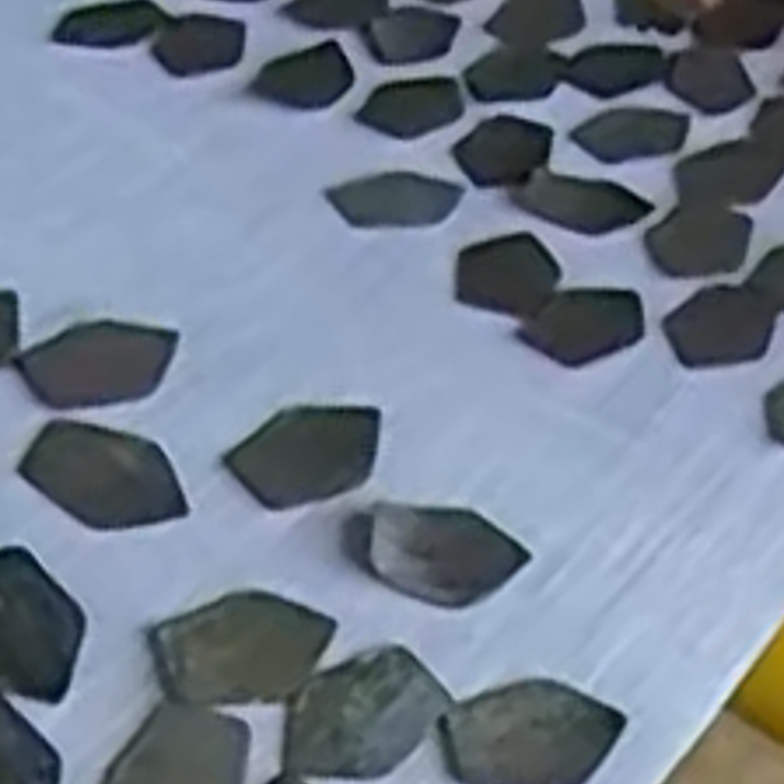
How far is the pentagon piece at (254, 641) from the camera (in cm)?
61.8
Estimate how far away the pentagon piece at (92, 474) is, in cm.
65.3
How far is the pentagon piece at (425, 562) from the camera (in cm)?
64.7
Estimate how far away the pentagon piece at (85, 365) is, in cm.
68.5
